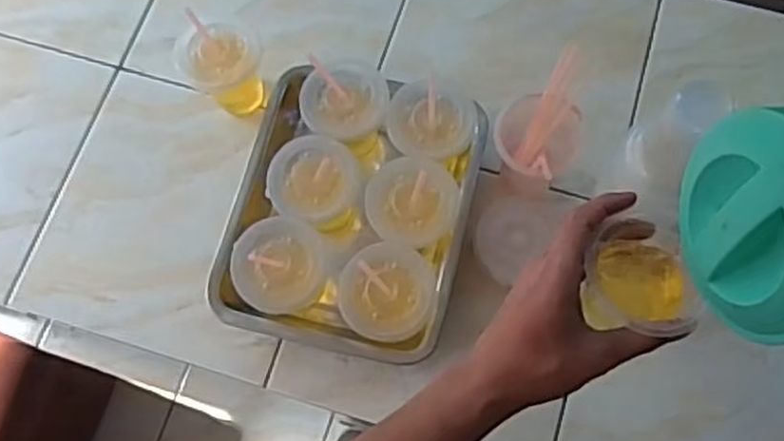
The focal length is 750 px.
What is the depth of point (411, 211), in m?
0.731
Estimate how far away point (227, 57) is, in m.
0.785
